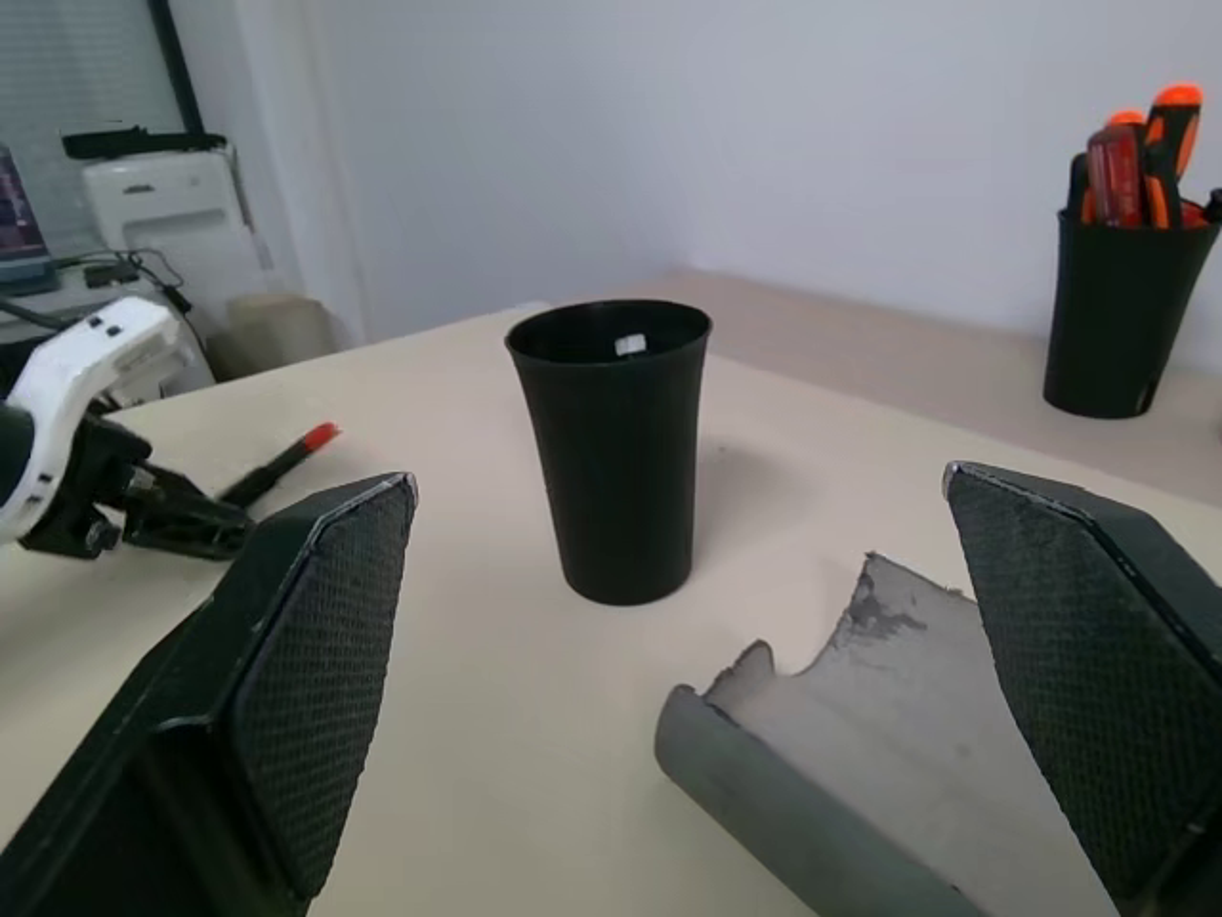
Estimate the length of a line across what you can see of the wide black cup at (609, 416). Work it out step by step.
Physical size ≈ 13.2 cm
Edges: (609, 302), (609, 602)
Size in pixels = 602 − 302 = 300 px
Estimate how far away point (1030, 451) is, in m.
0.421
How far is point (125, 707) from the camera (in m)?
0.056
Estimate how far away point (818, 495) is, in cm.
39.4
